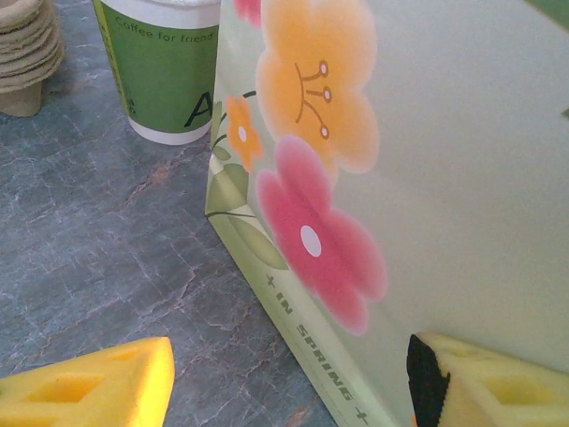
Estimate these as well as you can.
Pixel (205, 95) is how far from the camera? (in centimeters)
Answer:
The distance between the lens and pixel (205, 95) is 23.0 cm.
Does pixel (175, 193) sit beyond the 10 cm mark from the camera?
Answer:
Yes.
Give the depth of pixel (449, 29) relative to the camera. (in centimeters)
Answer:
The camera is separated from pixel (449, 29) by 6.7 cm.
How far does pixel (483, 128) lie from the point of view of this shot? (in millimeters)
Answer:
Pixel (483, 128) lies at roughly 67 mm from the camera.
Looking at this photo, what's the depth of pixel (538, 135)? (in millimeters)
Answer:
Measured from the camera, pixel (538, 135) is 61 mm away.
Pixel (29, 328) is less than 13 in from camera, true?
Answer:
Yes.
